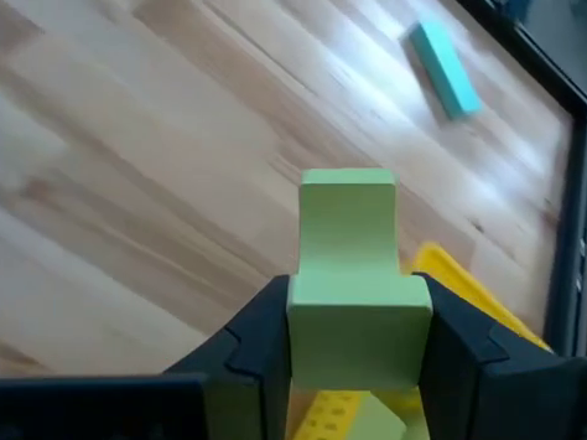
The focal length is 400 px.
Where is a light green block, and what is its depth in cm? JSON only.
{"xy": [359, 310], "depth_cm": 9.0}
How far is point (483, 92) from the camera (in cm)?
39.1
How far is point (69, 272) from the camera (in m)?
0.186
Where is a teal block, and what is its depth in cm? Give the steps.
Location: (431, 42)
Opposite edges: (421, 22), (468, 115)
Span in the image = sqrt((468 - 421)^2 + (115 - 22)^2) = 104 px
True span: about 9.2 cm
Distance = focal length * true span / span in the image = 400 * 9.2 / 104 = 35.4 cm
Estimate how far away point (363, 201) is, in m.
0.115
